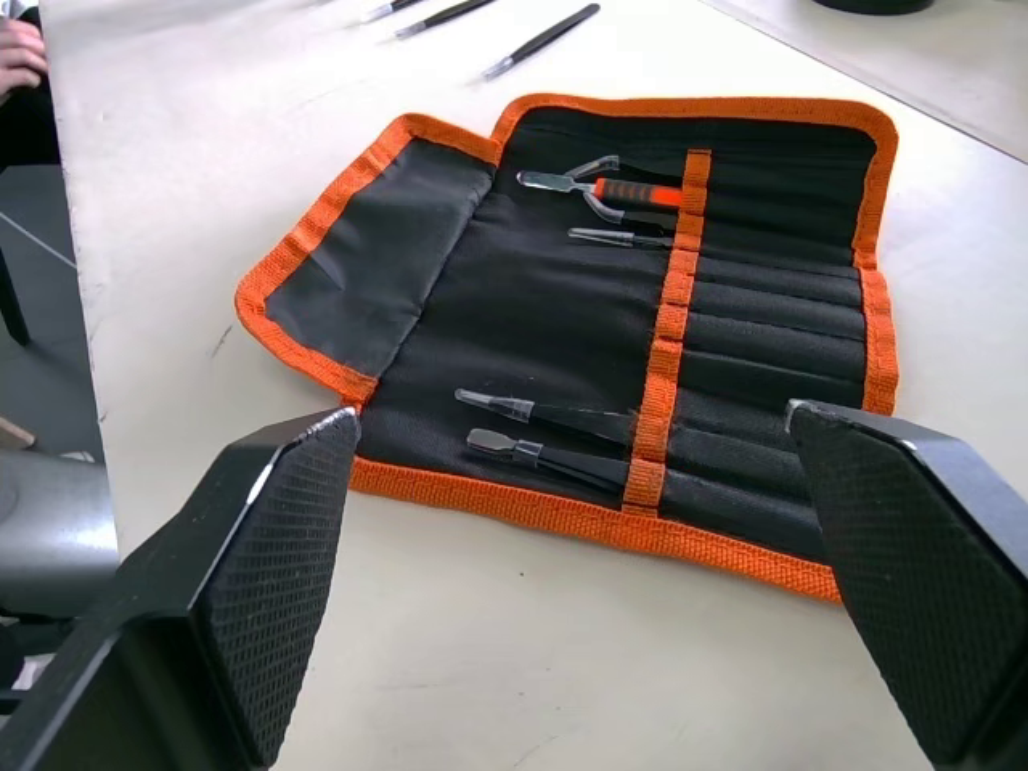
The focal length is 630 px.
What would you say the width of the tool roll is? 20.3 cm.
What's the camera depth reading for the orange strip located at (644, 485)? 16.7 cm.
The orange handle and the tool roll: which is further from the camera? The orange handle.
